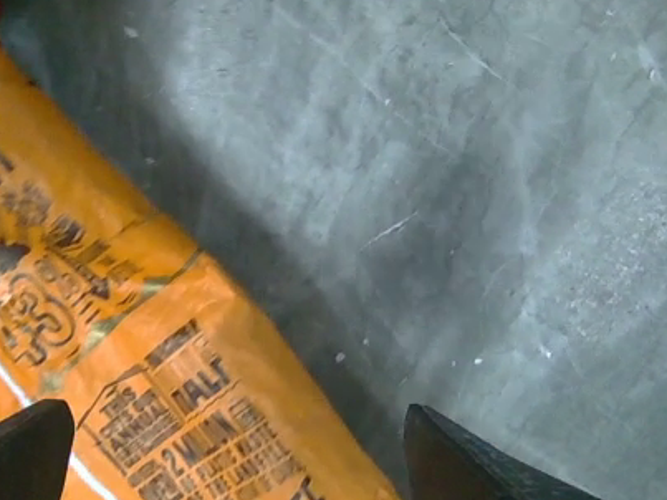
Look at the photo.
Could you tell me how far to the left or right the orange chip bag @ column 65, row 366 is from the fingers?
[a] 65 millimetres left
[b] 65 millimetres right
[a] 65 millimetres left
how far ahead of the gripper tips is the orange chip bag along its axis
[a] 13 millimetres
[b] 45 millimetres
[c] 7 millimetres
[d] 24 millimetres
[b] 45 millimetres
